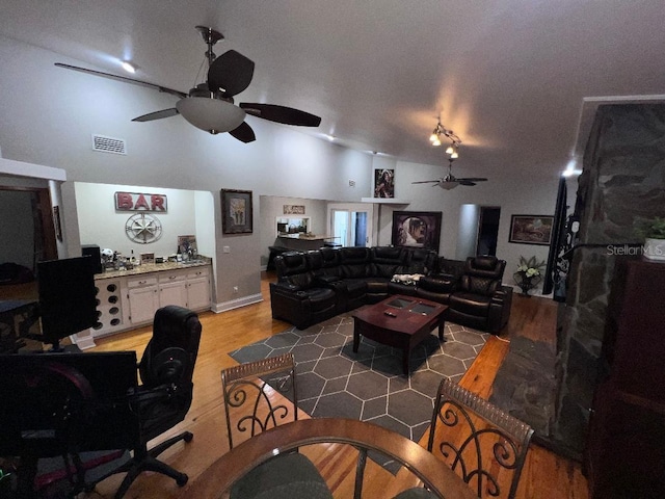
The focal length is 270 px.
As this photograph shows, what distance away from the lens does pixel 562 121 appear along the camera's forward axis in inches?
91.7

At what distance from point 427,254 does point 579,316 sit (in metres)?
3.93

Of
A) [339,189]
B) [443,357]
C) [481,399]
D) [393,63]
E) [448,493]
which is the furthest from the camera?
[339,189]

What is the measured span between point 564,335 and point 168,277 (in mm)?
5069

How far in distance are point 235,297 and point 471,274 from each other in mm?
4484

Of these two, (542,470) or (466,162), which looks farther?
(466,162)

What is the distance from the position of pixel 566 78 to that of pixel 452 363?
10.2ft

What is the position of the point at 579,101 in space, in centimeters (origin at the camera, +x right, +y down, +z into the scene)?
(172, -103, 190)

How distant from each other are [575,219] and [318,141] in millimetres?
4842

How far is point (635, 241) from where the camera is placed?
6.08 feet

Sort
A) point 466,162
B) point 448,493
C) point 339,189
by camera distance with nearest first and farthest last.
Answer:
point 448,493 < point 466,162 < point 339,189

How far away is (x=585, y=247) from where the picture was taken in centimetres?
201

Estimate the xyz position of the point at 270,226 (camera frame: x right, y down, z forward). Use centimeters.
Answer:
(-190, -72, 837)

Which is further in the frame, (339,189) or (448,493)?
(339,189)

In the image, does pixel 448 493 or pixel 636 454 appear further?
pixel 636 454

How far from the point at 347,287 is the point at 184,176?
329 centimetres

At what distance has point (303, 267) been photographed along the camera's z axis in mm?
5289

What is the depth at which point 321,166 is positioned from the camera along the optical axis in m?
6.34

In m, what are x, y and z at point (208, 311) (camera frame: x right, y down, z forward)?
(-2.28, 1.14, 5.01)

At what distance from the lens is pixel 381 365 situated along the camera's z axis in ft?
11.2

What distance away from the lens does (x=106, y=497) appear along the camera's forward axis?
182 cm

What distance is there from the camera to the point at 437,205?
24.5ft

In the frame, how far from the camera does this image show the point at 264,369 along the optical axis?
1683 millimetres
